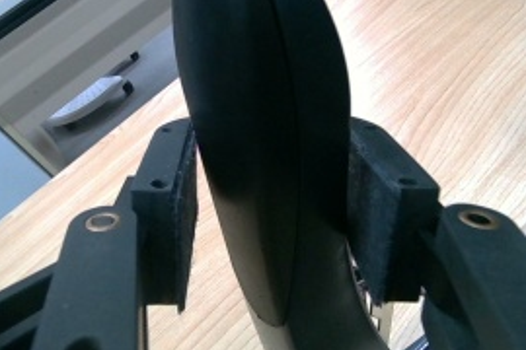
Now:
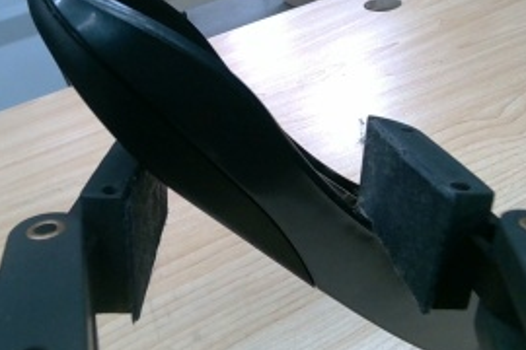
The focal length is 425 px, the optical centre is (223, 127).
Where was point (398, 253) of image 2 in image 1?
on the gripper
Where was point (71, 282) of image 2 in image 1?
on the gripper
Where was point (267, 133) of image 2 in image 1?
moved
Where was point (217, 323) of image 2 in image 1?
out of view
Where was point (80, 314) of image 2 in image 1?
on the gripper
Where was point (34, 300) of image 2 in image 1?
on the gripper
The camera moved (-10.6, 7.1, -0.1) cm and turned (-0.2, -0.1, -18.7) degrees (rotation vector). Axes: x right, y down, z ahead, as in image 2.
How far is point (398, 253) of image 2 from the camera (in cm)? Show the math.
Match in image 1: it moves with the camera, so can't triangulate
Estimated depth ≈ 8.6 cm
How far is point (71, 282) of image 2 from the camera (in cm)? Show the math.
Match in image 1: it moves with the camera, so can't triangulate
Estimated depth ≈ 5.7 cm
